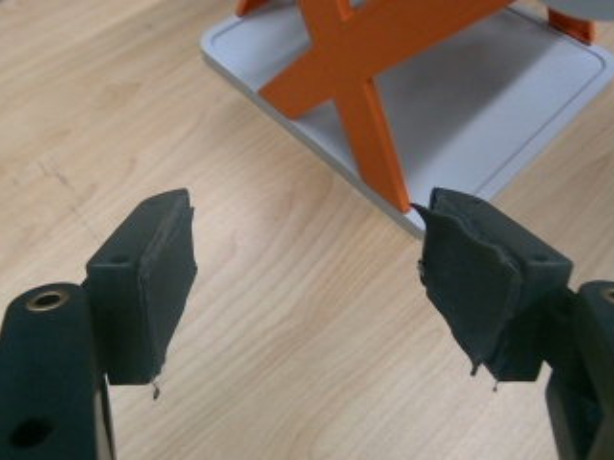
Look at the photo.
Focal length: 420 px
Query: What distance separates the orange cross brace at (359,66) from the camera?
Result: Approx. 21.7 cm.
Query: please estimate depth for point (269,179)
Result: Approx. 29.4 cm.
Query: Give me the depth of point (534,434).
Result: Approx. 22.8 cm.
